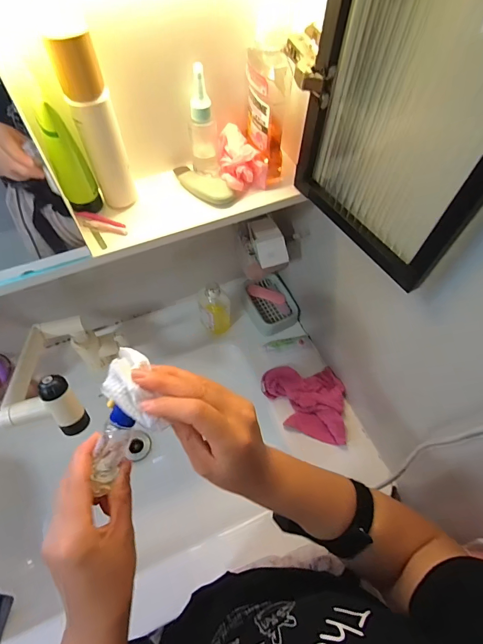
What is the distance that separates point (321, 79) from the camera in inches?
13.46

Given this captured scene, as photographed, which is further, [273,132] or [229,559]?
[229,559]

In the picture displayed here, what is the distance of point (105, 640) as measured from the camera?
26.3 cm

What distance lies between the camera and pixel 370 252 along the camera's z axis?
0.40 meters

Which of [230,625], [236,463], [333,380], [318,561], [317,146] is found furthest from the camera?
[333,380]

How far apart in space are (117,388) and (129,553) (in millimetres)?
133

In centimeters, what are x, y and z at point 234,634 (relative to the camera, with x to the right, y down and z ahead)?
(-0.6, 26.9, 30.8)

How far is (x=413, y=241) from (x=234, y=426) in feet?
0.86

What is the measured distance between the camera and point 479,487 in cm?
46.5

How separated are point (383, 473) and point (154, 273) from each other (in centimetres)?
63.9

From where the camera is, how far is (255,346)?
2.338 ft

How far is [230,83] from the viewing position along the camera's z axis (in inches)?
17.20

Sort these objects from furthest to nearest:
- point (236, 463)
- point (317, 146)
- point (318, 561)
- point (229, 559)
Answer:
1. point (229, 559)
2. point (318, 561)
3. point (317, 146)
4. point (236, 463)

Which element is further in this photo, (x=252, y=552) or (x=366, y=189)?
(x=252, y=552)

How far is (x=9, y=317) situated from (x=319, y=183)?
2.000 ft

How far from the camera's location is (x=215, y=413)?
0.27 meters

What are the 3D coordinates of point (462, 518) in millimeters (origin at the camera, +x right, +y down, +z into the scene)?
(309, 274, 501)

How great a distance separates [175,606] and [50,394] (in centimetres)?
34.5

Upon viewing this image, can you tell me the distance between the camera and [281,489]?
32.0 centimetres

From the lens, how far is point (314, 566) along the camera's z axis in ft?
1.47

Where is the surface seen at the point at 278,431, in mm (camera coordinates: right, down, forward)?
(68, 202, 659)

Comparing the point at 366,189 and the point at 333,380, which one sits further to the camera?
the point at 333,380

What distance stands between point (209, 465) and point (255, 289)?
52.2cm
